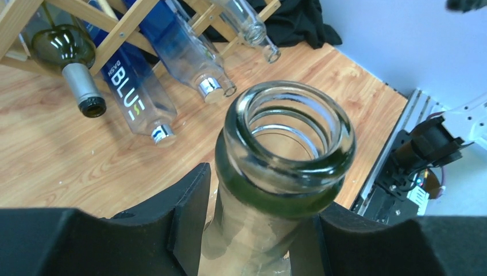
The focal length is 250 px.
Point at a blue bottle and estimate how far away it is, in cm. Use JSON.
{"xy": [146, 106], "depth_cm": 37.0}
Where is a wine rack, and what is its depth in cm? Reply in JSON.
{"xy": [83, 11], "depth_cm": 31.1}
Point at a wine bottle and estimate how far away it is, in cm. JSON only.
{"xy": [60, 44], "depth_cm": 30.5}
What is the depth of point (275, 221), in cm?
8.5
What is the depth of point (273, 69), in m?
0.636
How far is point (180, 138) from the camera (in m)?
0.471
